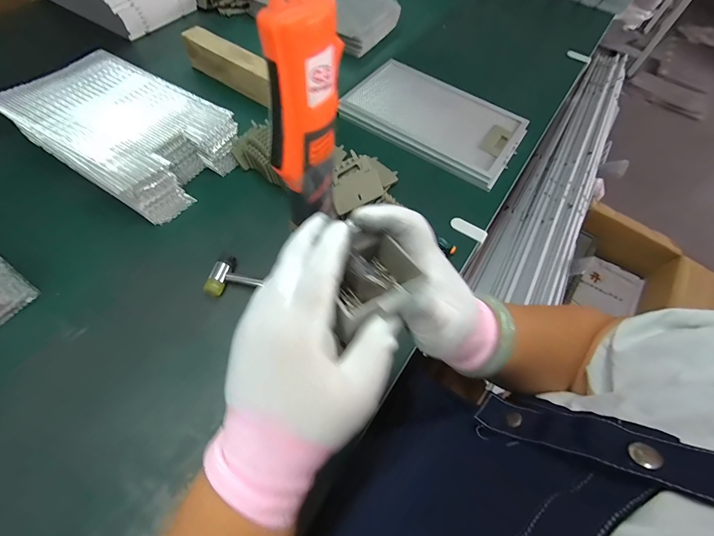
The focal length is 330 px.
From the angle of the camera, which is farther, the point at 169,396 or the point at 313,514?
the point at 169,396

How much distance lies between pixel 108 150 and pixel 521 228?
2.529ft

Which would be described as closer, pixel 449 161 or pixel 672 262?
pixel 449 161

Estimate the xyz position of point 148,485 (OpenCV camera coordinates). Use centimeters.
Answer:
(-22.4, 23.3, 35.2)

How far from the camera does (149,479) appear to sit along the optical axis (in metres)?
0.356

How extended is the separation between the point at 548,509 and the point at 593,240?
934 millimetres

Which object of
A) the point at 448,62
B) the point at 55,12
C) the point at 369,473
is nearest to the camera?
the point at 369,473

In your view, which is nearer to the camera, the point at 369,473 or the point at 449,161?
the point at 369,473

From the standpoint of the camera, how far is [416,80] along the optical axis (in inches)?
27.85

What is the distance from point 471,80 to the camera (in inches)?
53.87

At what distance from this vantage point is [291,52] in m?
0.169

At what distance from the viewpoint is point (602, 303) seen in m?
0.850

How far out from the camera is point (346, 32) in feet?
2.438

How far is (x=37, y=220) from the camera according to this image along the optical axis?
489mm

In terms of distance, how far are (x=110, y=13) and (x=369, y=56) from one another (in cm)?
57.0

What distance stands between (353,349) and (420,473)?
0.223 metres

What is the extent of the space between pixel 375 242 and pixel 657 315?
22.9cm

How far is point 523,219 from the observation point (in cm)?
72.5

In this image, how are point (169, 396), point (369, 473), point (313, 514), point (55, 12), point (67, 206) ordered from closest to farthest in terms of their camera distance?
point (313, 514)
point (369, 473)
point (169, 396)
point (67, 206)
point (55, 12)

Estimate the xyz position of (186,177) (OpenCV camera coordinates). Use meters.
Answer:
(-0.288, -0.152, 0.555)

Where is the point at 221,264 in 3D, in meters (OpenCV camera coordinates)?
(-0.191, -0.005, 0.464)

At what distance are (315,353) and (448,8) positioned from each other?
4.640ft

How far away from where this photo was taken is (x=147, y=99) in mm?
557
